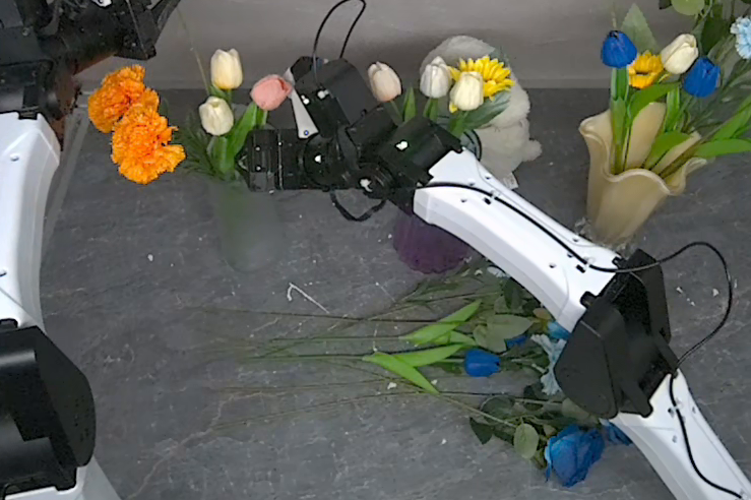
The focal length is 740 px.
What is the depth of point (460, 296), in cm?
97.7
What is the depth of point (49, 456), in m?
0.481
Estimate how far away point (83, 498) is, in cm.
55.3
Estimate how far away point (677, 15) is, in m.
0.835
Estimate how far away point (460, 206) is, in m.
0.641
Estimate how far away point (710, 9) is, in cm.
82.9
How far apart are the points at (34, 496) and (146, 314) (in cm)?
46.8
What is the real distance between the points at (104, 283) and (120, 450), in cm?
23.4
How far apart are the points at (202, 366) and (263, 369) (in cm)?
7.7
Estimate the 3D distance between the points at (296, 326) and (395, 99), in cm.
33.2
